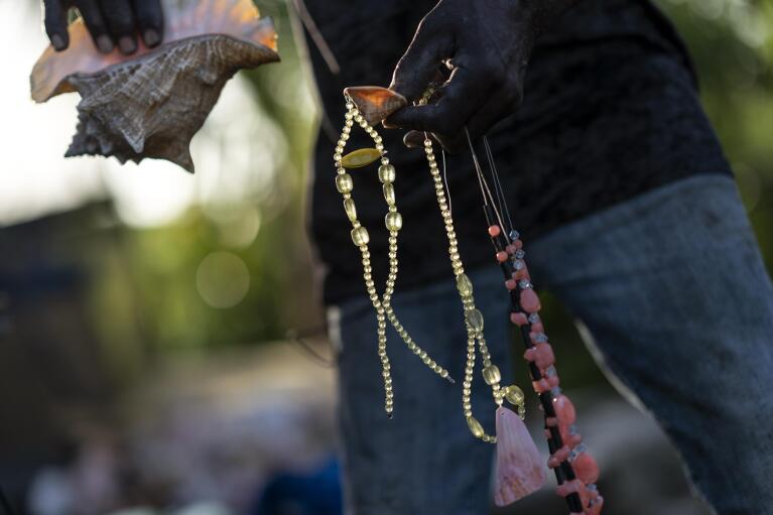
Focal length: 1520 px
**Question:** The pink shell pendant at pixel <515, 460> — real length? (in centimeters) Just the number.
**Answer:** 6.3

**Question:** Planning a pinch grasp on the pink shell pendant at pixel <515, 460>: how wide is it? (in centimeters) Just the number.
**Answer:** 3.1

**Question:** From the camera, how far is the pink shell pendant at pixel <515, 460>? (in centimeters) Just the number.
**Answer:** 108.6

